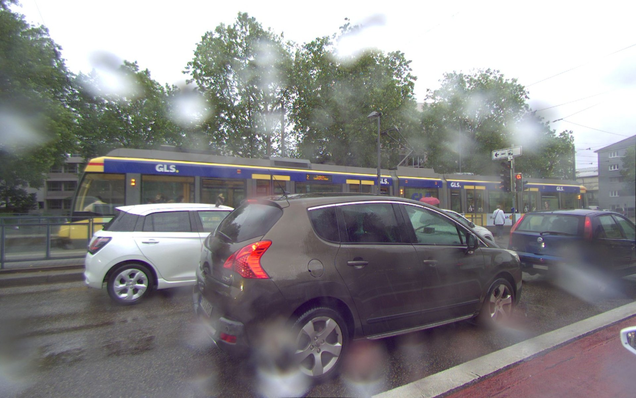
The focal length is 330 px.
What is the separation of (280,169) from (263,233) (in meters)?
10.1

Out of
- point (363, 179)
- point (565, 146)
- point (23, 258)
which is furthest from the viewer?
point (565, 146)

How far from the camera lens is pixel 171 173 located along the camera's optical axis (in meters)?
10.6

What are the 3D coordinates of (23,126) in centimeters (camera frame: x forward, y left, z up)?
(2858, 2607, 633)

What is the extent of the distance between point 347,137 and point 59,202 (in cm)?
2346

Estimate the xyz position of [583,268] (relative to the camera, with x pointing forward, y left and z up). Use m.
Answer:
(5.68, -4.58, -1.11)

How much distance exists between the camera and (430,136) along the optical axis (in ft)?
145

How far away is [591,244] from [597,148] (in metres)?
93.6

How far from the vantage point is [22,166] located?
2711cm

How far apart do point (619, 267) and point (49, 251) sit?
1254cm

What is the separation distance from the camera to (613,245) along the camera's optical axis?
5730 mm

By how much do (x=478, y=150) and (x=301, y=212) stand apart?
48306mm

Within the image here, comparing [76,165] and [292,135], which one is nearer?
[76,165]

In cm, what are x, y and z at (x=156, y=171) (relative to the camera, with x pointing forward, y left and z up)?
(1045, 526, 93)

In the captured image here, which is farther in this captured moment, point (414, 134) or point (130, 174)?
point (414, 134)

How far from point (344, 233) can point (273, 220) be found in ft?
2.10

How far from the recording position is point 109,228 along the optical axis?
4820 mm

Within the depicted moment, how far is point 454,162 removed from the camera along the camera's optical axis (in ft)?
151

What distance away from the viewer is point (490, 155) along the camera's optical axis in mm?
16758

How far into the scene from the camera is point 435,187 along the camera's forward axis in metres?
16.9

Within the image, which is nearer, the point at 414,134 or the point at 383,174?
the point at 383,174

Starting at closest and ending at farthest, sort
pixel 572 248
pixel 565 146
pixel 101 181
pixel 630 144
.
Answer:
1. pixel 572 248
2. pixel 101 181
3. pixel 630 144
4. pixel 565 146

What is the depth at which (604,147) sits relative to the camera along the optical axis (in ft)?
246
